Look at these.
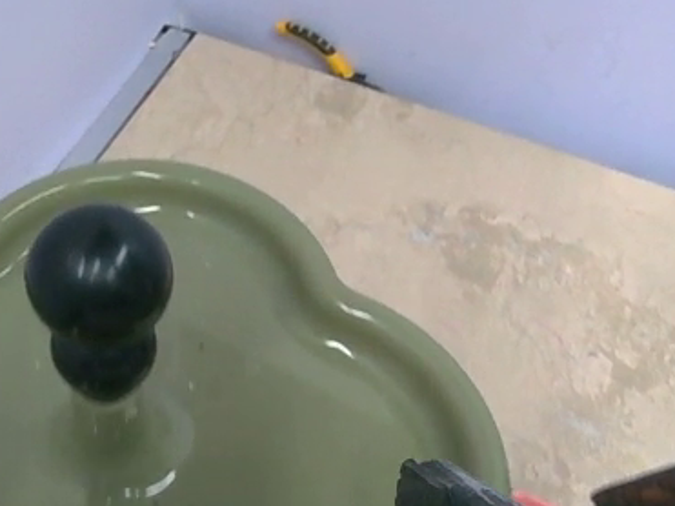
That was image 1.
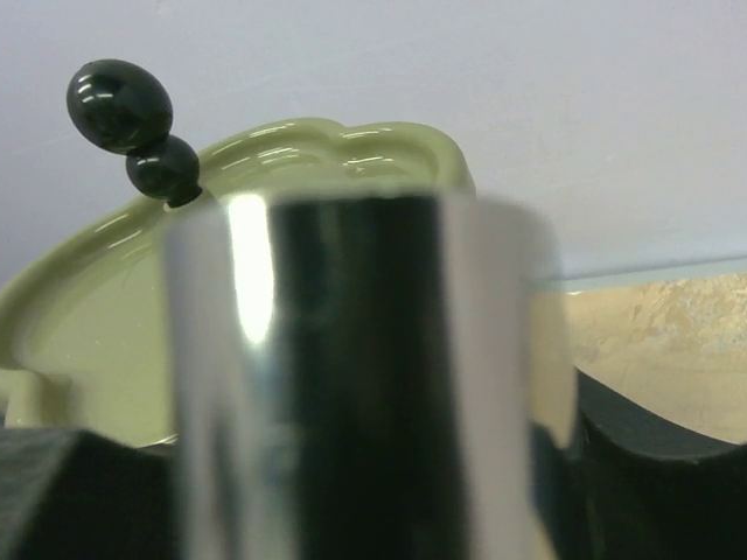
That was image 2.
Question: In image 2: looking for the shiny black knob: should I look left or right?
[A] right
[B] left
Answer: B

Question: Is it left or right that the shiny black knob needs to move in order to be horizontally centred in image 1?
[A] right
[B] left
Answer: A

